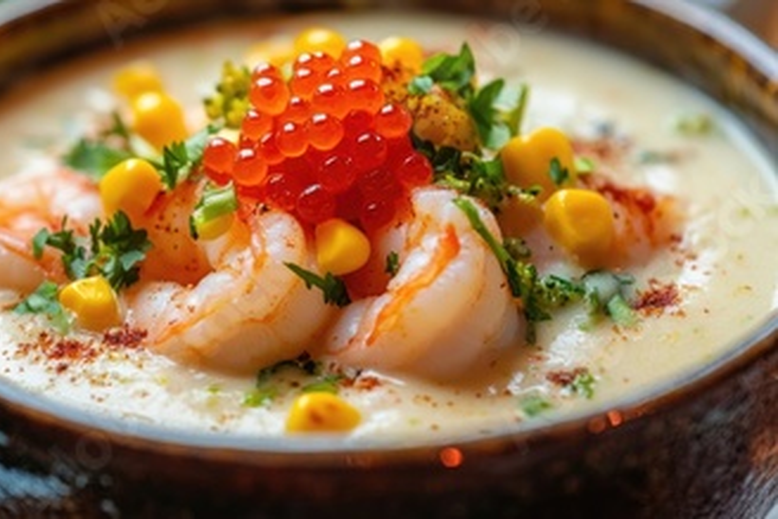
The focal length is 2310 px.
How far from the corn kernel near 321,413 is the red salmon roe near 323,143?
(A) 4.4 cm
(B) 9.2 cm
(A)
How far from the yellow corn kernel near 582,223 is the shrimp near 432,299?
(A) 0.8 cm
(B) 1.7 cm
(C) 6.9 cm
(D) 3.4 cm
(D)
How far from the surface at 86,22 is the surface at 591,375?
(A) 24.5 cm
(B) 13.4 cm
(B)
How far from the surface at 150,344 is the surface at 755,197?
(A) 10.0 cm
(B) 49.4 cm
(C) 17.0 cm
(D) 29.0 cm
(A)
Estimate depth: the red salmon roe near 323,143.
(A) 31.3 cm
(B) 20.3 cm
(A)
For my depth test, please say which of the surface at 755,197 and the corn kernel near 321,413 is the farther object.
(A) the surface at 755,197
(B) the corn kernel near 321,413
(A)
